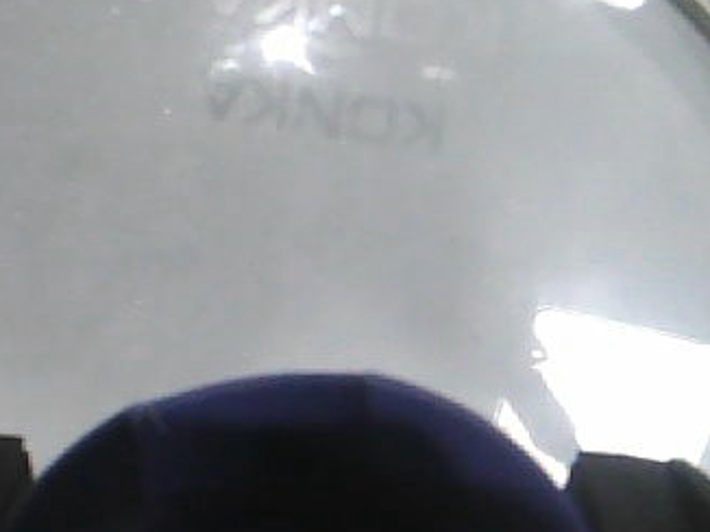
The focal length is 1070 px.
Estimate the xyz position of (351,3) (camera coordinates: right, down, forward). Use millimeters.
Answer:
(0, -35, 143)

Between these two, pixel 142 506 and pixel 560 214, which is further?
pixel 560 214

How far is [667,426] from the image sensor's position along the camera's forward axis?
16.4 cm

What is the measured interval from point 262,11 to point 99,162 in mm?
30

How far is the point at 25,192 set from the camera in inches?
5.72

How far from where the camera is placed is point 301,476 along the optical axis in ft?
0.30

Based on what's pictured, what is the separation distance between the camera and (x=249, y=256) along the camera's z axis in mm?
151

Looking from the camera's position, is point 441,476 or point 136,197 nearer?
point 441,476

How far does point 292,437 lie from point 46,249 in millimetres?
71

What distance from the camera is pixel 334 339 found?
155 mm

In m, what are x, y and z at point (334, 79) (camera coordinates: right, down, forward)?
(-0.003, -0.025, 0.146)

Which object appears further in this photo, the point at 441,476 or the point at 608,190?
the point at 608,190

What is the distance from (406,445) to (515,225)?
0.229 ft

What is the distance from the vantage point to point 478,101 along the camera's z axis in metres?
0.15

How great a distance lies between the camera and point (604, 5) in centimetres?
14.7

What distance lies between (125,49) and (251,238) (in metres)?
0.03

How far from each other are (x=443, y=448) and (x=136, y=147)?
0.07 meters

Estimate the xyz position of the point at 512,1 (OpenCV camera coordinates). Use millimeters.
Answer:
(21, -36, 145)

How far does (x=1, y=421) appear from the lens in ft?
0.50

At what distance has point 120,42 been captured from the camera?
0.464 feet

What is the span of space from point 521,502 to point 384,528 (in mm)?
12
